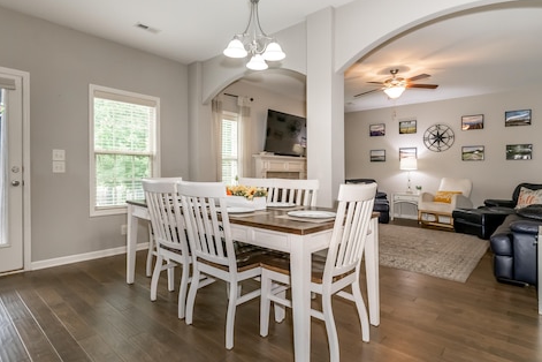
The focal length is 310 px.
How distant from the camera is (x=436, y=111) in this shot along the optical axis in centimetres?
733

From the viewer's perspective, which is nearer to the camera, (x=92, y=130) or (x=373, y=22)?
(x=373, y=22)

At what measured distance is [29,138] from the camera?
3.03m

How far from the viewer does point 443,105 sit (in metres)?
7.26

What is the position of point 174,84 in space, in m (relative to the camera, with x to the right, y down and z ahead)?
(-1.48, -1.45, 4.53)

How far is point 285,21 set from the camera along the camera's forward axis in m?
3.48

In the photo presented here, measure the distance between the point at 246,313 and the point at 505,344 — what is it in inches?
65.0

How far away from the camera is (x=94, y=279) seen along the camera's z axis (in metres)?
2.89

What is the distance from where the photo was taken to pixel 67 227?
11.0 feet

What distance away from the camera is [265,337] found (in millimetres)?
2035

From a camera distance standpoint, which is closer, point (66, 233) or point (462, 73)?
point (66, 233)

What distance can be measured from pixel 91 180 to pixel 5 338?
212cm

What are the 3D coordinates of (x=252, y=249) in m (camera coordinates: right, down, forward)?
(-0.15, 0.51, 2.29)

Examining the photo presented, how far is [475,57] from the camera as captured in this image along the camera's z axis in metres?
4.74

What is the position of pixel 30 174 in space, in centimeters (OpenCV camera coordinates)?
(-260, -7, 304)

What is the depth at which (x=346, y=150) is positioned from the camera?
866 centimetres

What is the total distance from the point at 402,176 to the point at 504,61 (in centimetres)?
324

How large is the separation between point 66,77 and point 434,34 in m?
4.34

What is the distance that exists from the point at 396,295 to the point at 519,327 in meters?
0.79

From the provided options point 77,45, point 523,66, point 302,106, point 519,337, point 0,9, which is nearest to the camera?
point 519,337

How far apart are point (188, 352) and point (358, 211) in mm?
1292

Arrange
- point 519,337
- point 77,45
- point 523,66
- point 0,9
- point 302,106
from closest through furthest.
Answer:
1. point 519,337
2. point 0,9
3. point 77,45
4. point 523,66
5. point 302,106

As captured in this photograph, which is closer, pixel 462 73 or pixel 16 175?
pixel 16 175
